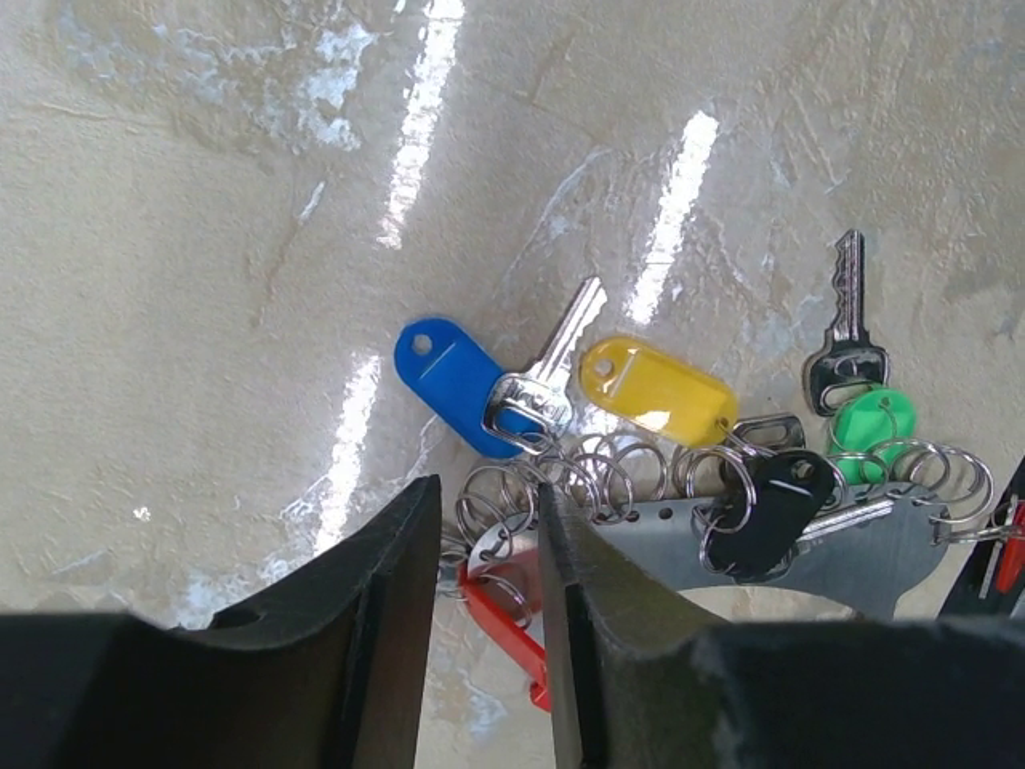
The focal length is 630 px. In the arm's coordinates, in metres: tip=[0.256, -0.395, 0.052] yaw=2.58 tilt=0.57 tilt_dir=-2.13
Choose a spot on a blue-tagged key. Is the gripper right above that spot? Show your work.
Blue-tagged key: at (439, 361)
Spot straight below the gripper: (493, 442)
Gap right in the image ≈ -0.015 m
Gap up in the image ≈ 0.025 m
Image right, in the arm's axes = (cos(yaw), sin(yaw)) = (cos(2.58), sin(2.58)) = (-0.846, 0.533)
Image up, in the arm's axes = (-sin(yaw), cos(yaw)) = (-0.533, -0.846)
Move = gap right × image right + gap up × image up = -0.015 × (-0.846, 0.533) + 0.025 × (-0.533, -0.846) = (-0.001, -0.029) m
Target = tip + move = (0.256, -0.395) + (-0.001, -0.029) = (0.255, -0.424) m
Length of the move = √((-0.001)² + (-0.029)²) = 0.029 m
Lined up (within 0.02 m)? 0.029 ≥ 0.02, so no
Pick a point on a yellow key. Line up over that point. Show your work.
Yellow key: at (628, 377)
Spot straight below the gripper: (493, 442)
Gap right in the image ≈ 0.038 m
Gap up in the image ≈ 0.019 m
Image right, in the arm's axes = (cos(yaw), sin(yaw)) = (cos(2.58), sin(2.58)) = (-0.846, 0.533)
Image up, in the arm's axes = (-sin(yaw), cos(yaw)) = (-0.533, -0.846)
Move = gap right × image right + gap up × image up = 0.038 × (-0.846, 0.533) + 0.019 × (-0.533, -0.846) = (-0.042, 0.004) m
Target = tip + move = (0.256, -0.395) + (-0.042, 0.004) = (0.214, -0.391) m
Length of the move = √((-0.042)² + 0.004²) = 0.042 m
Already lined up (within 0.02 m)? 0.042 ≥ 0.02, so no
